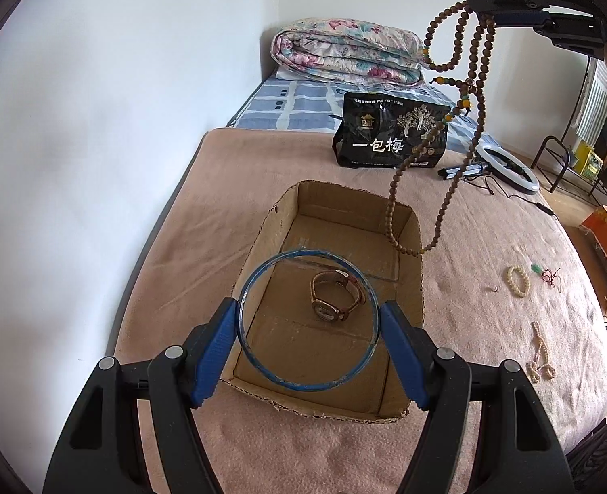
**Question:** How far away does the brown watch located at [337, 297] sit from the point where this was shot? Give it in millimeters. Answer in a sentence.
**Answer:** Measured from the camera, the brown watch located at [337, 297] is 284 millimeters away.

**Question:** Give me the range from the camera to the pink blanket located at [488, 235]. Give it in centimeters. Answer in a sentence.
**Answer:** In camera coordinates, the pink blanket located at [488, 235] has a depth of 37.0 centimeters.

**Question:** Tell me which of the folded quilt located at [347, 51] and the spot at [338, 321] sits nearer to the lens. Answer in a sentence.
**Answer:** Of the folded quilt located at [347, 51] and the spot at [338, 321], the one in front from the camera's view is the spot at [338, 321].

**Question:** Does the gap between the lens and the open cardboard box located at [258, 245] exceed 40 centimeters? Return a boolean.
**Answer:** False

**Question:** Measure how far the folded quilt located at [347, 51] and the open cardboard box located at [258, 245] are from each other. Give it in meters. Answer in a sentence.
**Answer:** Between the folded quilt located at [347, 51] and the open cardboard box located at [258, 245], the distance is 1.035 meters.

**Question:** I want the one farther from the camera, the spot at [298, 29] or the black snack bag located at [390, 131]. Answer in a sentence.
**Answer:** Of the spot at [298, 29] and the black snack bag located at [390, 131], the camera is farther from the spot at [298, 29].

